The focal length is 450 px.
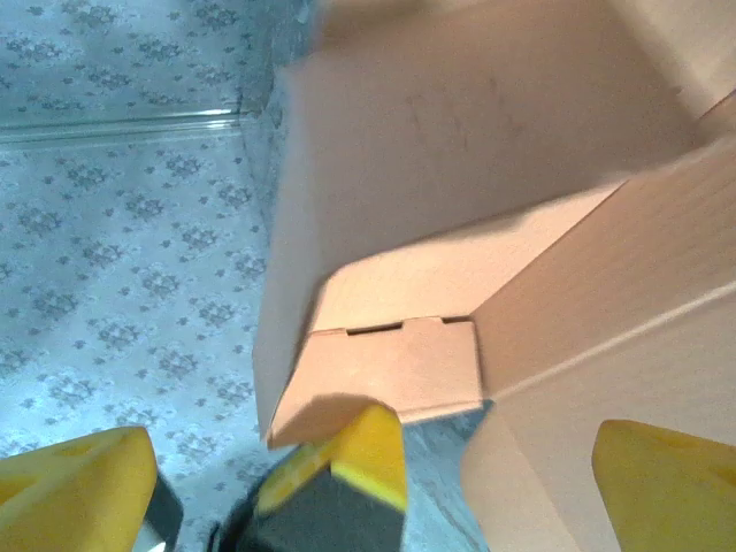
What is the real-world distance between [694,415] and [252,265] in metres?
0.622

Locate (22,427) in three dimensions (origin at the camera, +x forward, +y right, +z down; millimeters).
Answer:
(547, -427, 185)

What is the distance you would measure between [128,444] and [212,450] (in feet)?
1.949

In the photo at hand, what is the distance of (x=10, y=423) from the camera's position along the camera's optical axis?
544 mm

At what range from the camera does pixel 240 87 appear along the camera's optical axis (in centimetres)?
66.5

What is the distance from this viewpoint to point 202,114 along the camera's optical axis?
0.688 metres

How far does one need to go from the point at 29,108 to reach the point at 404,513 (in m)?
0.698

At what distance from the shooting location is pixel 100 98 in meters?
0.605

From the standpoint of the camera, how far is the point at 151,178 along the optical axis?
26.13 inches

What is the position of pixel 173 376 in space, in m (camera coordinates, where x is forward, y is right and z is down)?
(0.618, -0.272, 0.138)

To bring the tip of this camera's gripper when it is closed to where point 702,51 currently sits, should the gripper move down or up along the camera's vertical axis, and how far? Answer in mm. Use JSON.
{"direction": "up", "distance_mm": 95}

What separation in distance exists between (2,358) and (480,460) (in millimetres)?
599

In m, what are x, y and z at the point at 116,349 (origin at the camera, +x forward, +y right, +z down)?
(0.601, -0.341, 0.098)

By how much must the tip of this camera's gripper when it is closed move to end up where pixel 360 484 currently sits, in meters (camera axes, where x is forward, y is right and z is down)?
(0.073, -0.004, 0.042)

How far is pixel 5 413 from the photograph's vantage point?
1.785 ft

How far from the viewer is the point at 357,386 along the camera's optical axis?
0.182 meters

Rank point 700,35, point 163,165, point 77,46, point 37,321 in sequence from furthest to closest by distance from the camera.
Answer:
point 163,165 > point 37,321 > point 77,46 > point 700,35

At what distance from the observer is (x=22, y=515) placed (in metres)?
0.062

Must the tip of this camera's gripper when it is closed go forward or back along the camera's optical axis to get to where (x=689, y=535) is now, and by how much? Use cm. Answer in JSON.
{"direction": "back", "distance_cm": 2.5}

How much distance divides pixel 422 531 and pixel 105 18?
1.969ft

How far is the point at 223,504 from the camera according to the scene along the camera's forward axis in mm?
606

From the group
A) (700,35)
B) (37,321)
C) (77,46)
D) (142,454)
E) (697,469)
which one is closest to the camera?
(697,469)

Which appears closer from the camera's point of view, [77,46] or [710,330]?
[710,330]

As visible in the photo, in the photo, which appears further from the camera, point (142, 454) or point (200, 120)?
point (200, 120)

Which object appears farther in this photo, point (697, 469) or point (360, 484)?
point (360, 484)

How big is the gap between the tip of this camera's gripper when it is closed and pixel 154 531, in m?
0.106

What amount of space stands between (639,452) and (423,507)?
1.026 feet
